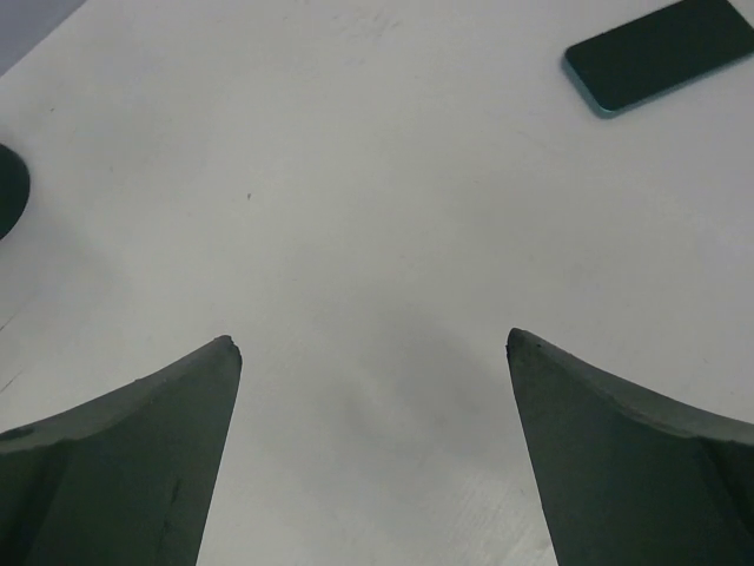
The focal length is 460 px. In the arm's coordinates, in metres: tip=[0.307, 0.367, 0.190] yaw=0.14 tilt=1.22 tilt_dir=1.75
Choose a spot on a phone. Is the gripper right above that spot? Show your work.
Phone: at (663, 50)
Spot straight below the gripper: (403, 398)
Offset right in the picture ≈ 0.215 m
Offset up in the picture ≈ 0.269 m
Picture right, in the arm's axes = (cos(yaw), sin(yaw)) = (cos(0.14), sin(0.14)) = (0.990, 0.140)
Picture up, in the arm's axes = (-sin(yaw), cos(yaw)) = (-0.140, 0.990)
Move = offset right × picture right + offset up × picture up = 0.215 × (0.990, 0.140) + 0.269 × (-0.140, 0.990) = (0.175, 0.296) m
Goal = tip + move = (0.307, 0.367) + (0.175, 0.296) = (0.482, 0.663) m
Length of the move = √(0.175² + 0.296²) = 0.344 m
Lined up (within 0.02 m)? 0.344 ≥ 0.02, so no
